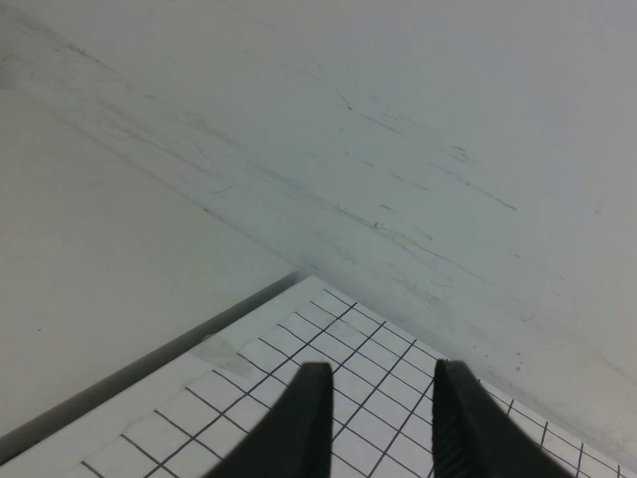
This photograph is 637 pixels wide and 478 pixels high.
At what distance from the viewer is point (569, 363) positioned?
670 mm

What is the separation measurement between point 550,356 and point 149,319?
44.8cm

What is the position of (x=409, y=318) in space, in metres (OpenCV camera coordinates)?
(0.117, 0.102, 0.761)

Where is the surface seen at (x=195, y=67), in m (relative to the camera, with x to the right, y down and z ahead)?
(-0.154, -0.216, 0.774)

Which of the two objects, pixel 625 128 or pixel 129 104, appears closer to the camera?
pixel 625 128

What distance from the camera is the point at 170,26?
76.7cm

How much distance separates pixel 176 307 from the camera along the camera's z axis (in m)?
0.671

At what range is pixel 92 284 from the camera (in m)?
0.658

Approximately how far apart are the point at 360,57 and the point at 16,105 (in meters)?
0.602

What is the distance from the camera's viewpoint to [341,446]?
1.872 feet

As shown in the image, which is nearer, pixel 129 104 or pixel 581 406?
pixel 581 406

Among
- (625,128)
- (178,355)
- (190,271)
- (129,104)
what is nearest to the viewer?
(625,128)

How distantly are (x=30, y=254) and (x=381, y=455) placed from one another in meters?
0.423

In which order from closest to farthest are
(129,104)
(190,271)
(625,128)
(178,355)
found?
(625,128), (178,355), (190,271), (129,104)

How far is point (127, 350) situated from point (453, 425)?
54.0 centimetres

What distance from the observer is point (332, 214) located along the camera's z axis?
755 mm

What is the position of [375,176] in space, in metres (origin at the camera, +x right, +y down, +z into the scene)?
(0.067, -0.074, 0.701)

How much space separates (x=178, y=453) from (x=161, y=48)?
515 mm

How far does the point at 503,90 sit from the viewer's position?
58.6 centimetres

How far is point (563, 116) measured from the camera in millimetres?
567

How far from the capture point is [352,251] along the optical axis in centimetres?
76.5

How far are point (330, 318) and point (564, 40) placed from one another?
0.411 m

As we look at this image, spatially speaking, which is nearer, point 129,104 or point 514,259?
point 514,259
